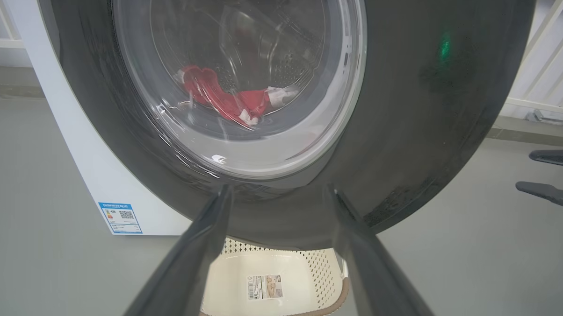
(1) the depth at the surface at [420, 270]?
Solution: 603 millimetres
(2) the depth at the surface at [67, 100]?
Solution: 331 millimetres
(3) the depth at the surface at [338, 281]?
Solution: 436 millimetres
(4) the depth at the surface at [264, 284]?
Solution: 488 millimetres
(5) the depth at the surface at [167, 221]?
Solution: 499 millimetres
